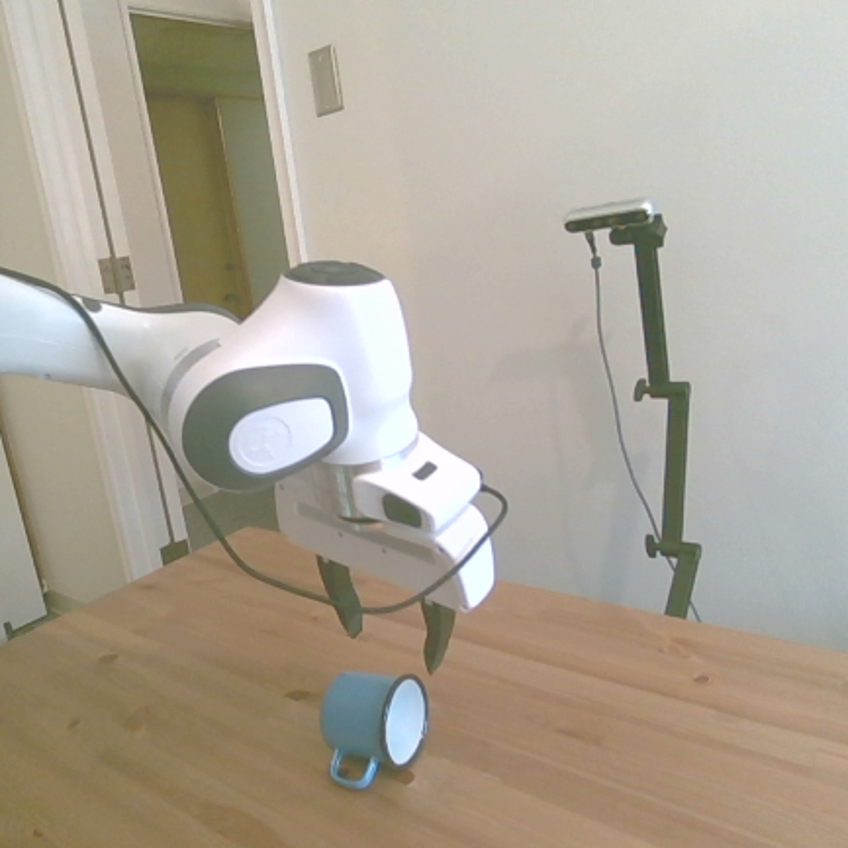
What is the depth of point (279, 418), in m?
0.487
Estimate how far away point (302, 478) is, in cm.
63.7
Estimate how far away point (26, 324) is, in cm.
50.2
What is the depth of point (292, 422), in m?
0.491
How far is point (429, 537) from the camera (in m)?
0.556
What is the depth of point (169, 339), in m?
0.554
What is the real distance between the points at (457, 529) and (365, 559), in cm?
10.5
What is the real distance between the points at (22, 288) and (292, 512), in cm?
27.9
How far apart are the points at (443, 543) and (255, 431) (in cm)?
16.2
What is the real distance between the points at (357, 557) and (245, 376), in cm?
21.7
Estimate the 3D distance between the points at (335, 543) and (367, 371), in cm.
18.5
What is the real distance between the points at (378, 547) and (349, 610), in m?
0.111
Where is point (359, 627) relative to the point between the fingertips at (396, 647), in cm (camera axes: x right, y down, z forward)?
-3.3, -1.3, 2.0
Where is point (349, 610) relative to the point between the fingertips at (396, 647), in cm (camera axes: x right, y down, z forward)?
-4.2, -3.3, 0.2
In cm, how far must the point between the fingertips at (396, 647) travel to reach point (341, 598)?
6.6
